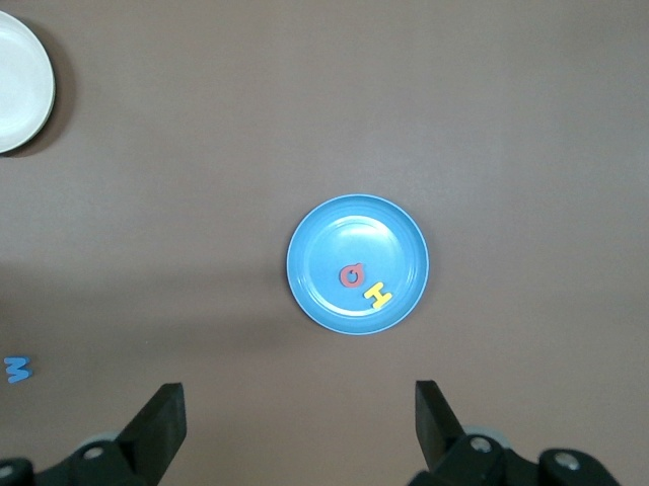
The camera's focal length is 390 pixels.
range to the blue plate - 560 mm
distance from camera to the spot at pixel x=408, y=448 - 586 mm
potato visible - false
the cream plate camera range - 549 mm
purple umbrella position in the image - not in view
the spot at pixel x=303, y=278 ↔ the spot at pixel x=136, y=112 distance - 338 mm
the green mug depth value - not in view
